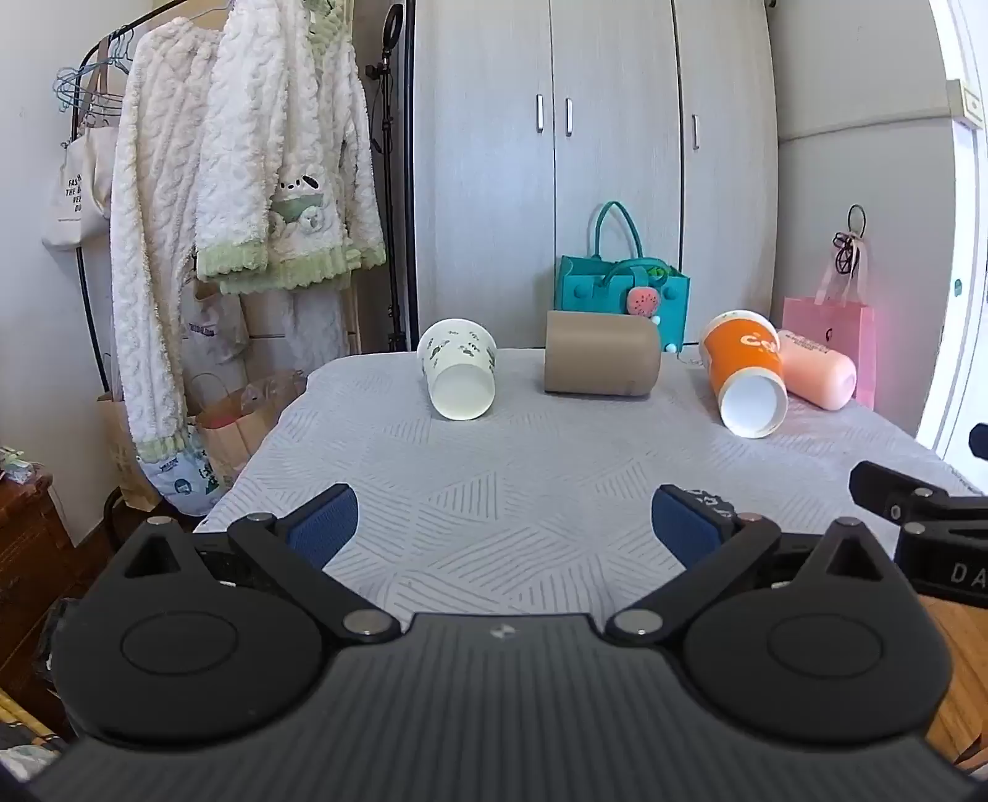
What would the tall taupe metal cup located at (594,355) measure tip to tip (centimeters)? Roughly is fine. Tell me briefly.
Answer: Approximately 11 cm.
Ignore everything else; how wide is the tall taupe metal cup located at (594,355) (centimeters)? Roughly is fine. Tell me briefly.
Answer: Maybe 7 cm.
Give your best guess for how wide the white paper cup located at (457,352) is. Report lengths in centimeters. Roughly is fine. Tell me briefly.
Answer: Around 6 cm across.
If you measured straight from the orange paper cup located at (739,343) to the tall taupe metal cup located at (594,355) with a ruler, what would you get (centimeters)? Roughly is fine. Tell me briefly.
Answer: About 14 cm apart.
